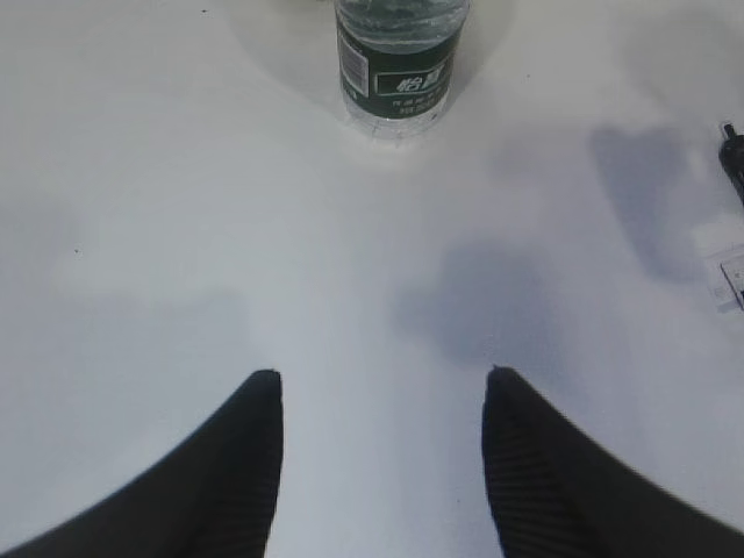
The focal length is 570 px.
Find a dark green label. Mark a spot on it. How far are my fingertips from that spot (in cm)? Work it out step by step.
Where the fingertips would meet: at (382, 410), depth: about 12.0 cm
Dark green label: at (393, 86), depth: about 27.3 cm
Forward = object depth - fingertip depth = 27.3 - 12.0 = 15.3 cm
Right of the fingertips: about 0.8 cm
Down from the fingertips: about -11.4 cm
Straight-line distance = sqrt(forward^2 + right^2 + down^2) = sqrt(15.3^2 + 0.8^2 + (-11.4)^2) = 19.1 cm
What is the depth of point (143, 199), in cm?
31.8
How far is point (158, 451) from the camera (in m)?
0.279
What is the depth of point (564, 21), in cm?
35.3
